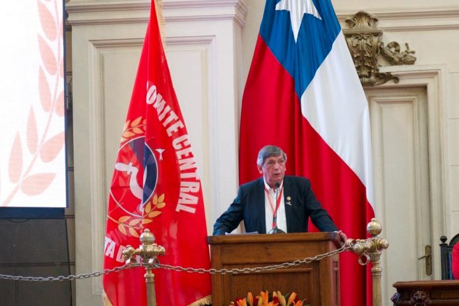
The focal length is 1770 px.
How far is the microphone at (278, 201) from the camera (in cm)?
1021.1
